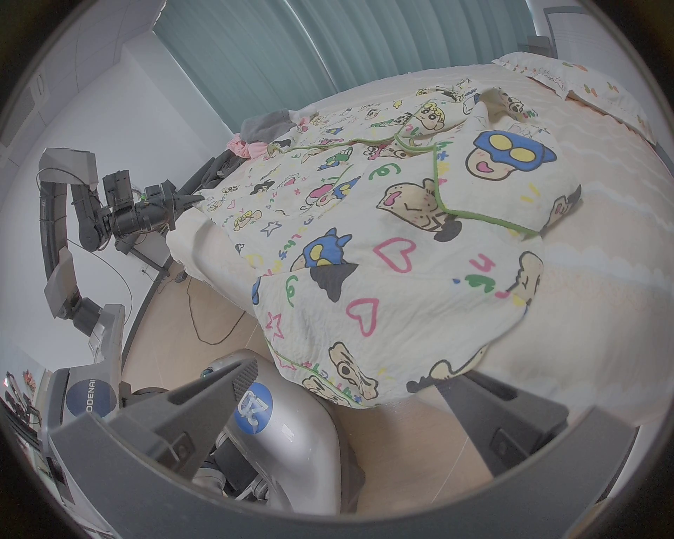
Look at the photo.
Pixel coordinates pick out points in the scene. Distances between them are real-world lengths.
distance the spot at pixel (289, 272) to the spot at pixel (433, 204) = 108 mm
camera-to-spot at pixel (433, 204) distance = 92 mm
deeper object, the spot at pixel (187, 231) vs the spot at pixel (326, 412) = the spot at pixel (187, 231)
camera depth of the spot at pixel (289, 272) = 136 mm
extra camera distance the spot at pixel (194, 146) compared to the spot at pixel (292, 288) = 1617 mm
the spot at pixel (420, 267) / the spot at pixel (187, 231) distance = 587 mm
the spot at pixel (194, 146)–the spot at pixel (326, 412) distance = 3082 mm
